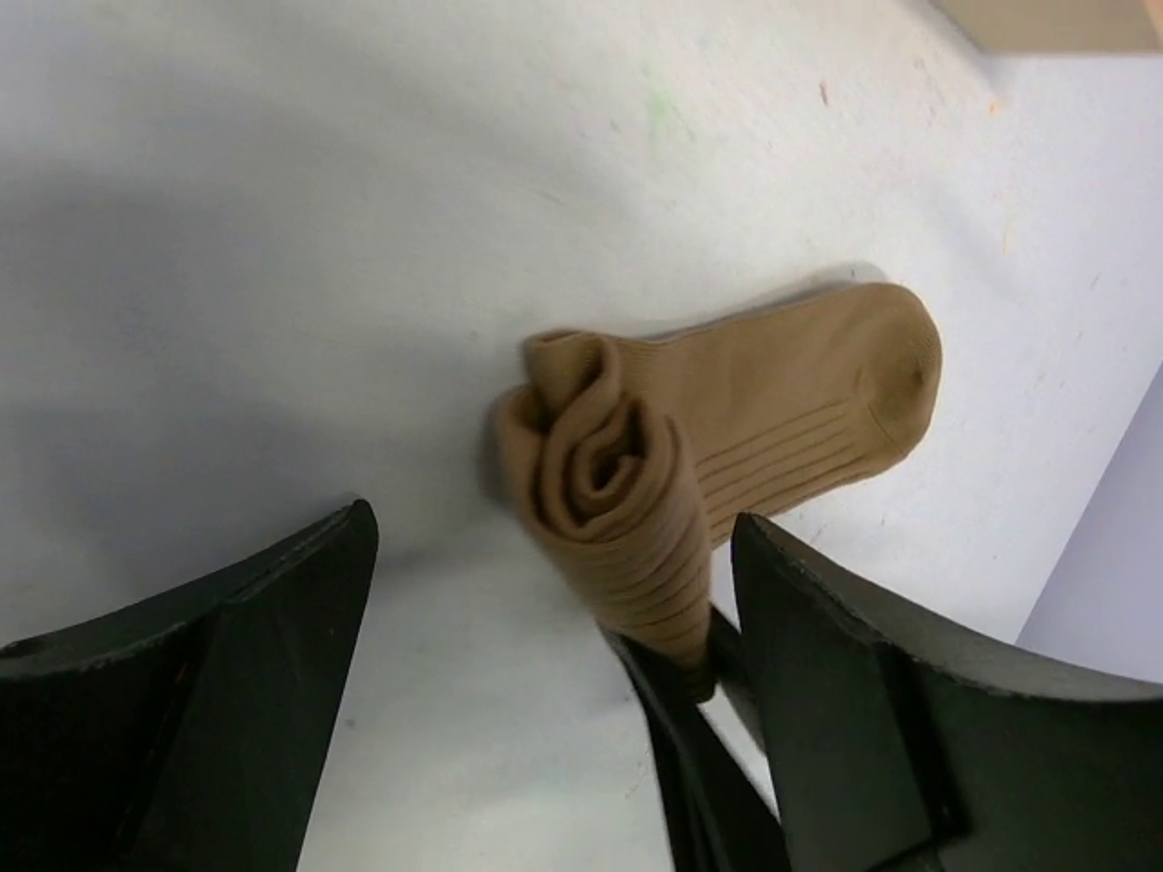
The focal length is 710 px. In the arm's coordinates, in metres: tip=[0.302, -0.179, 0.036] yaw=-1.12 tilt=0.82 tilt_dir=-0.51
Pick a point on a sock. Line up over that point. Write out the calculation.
Sock: at (640, 444)
Spot straight below the gripper: (510, 498)
Offset right in the picture ≈ 0.031 m
Offset up in the picture ≈ 0.007 m
Picture right, in the arm's axes = (cos(yaw), sin(yaw)) = (cos(-1.12), sin(-1.12)) = (0.436, -0.900)
Picture up, in the arm's axes = (-sin(yaw), cos(yaw)) = (0.900, 0.436)
Move = offset right × picture right + offset up × picture up = 0.031 × (0.436, -0.900) + 0.007 × (0.900, 0.436) = (0.020, -0.025) m
New position = tip + move = (0.302, -0.179) + (0.020, -0.025) = (0.322, -0.204) m
Distance to move = √(0.020² + (-0.025)²) = 0.032 m
Lined up already (within 0.02 m)? 0.032 ≥ 0.02, so no
